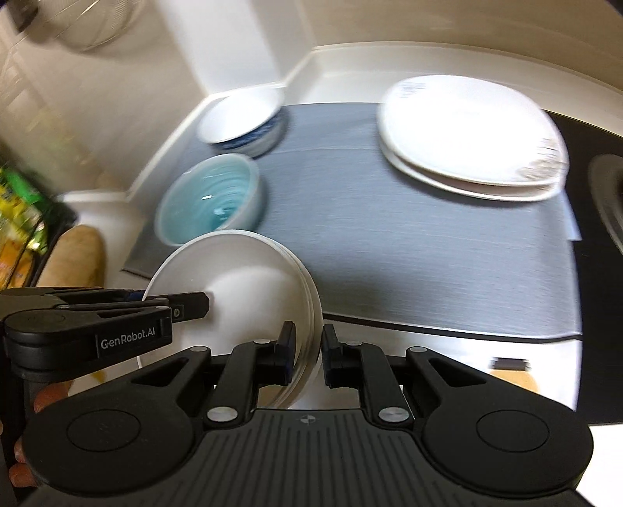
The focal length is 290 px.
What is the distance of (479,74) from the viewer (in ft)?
1.118

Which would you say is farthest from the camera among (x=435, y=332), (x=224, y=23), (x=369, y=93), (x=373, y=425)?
(x=369, y=93)

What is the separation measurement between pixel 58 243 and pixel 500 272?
0.712 m

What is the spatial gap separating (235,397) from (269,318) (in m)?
0.108

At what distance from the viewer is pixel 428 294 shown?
21.6 centimetres

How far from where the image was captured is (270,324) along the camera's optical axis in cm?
17.0

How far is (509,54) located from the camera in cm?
28.9

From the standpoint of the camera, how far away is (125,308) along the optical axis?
112 mm

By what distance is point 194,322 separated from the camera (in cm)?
17.9

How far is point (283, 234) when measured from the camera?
28.7 cm

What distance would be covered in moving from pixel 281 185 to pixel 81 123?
269 mm

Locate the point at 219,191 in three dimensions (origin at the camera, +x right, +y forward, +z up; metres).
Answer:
(-0.103, 0.322, 0.081)

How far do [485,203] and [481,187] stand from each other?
0.037 m

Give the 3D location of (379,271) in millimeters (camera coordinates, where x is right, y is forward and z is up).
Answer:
(59, 238, -8)

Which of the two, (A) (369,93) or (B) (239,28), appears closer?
(B) (239,28)

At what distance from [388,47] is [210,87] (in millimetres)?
302

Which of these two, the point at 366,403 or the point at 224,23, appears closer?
the point at 366,403

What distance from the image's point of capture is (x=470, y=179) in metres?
0.206

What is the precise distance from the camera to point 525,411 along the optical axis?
0.048 metres

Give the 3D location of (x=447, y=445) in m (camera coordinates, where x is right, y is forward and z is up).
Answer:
(0.027, 0.044, -0.036)

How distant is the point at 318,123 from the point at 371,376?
1.186ft

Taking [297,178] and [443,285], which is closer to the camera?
[443,285]

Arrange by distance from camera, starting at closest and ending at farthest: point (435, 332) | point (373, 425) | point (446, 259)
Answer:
point (373, 425) → point (435, 332) → point (446, 259)
